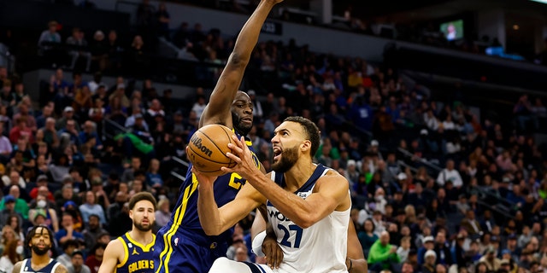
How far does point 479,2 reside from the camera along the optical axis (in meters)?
33.6

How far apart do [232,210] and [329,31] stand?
22699 millimetres

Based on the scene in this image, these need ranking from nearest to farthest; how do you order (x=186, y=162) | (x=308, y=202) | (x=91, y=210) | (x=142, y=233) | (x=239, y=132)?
(x=308, y=202), (x=239, y=132), (x=142, y=233), (x=91, y=210), (x=186, y=162)

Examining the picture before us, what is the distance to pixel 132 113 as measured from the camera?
58.9 feet

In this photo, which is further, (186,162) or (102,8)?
(102,8)

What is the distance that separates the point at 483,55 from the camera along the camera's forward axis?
3134 centimetres

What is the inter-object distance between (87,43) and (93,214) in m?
8.48

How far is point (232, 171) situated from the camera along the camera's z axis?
5262mm

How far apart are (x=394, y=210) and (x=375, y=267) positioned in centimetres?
344

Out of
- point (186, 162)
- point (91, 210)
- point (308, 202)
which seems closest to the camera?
point (308, 202)

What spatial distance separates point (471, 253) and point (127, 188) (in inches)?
288

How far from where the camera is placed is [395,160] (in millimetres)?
21891

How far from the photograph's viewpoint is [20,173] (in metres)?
14.1

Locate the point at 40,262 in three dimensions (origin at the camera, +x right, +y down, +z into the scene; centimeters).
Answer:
(-238, 129, 885)

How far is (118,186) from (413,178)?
9056mm

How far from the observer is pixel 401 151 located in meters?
22.9

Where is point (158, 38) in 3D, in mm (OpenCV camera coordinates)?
(-3028, -2577, 22859)

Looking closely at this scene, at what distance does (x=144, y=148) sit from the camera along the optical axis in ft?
54.7

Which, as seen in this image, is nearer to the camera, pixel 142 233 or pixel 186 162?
pixel 142 233

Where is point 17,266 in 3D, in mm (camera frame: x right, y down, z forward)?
(-2618, 1333, 8875)

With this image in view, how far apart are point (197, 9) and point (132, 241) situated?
17.7m

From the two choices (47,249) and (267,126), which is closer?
(47,249)

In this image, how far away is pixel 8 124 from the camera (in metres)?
15.8
